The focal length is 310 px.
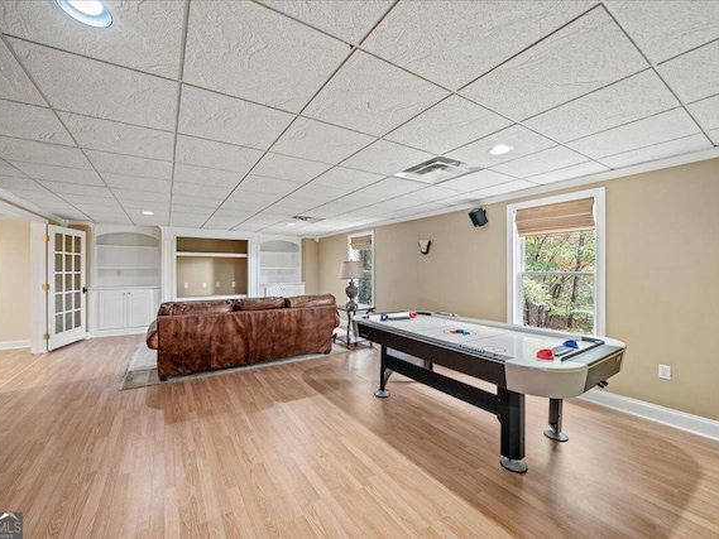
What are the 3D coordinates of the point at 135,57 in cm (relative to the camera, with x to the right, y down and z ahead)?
(-97, -92, 127)

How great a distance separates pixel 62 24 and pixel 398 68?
4.36 feet

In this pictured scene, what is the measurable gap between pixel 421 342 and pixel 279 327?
7.66ft

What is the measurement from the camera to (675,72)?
59.8 inches

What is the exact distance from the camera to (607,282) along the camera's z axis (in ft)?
10.1

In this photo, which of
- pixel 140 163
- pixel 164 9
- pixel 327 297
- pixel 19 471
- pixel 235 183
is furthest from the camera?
pixel 327 297

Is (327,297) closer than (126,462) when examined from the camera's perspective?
No

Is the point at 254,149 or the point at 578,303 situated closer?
the point at 254,149

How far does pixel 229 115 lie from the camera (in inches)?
71.1

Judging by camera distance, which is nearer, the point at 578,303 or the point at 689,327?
the point at 689,327

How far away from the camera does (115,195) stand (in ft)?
11.9

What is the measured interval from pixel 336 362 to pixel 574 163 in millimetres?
3536

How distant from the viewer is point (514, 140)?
2.27m

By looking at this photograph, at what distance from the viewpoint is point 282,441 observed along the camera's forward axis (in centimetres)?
234

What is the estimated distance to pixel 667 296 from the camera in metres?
2.75

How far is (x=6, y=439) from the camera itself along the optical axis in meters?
2.24

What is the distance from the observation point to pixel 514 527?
5.30 feet

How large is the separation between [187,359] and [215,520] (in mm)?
2461

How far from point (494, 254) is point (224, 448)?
3614 mm

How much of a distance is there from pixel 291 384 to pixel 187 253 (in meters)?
4.91

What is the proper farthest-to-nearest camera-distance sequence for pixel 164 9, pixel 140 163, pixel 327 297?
pixel 327 297 → pixel 140 163 → pixel 164 9

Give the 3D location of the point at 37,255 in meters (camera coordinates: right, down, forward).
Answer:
(-4.87, -0.21, 4.38)

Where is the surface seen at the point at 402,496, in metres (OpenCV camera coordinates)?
(0.25, 1.33, 1.80)
